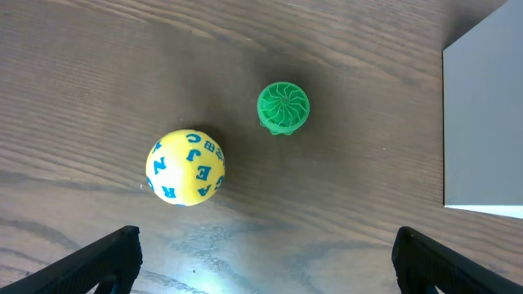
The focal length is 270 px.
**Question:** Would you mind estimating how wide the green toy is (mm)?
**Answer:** Maybe 50 mm.

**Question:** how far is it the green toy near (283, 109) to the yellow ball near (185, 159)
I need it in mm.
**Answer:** Close to 105 mm.

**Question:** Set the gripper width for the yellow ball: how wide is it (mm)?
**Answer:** Maybe 61 mm.

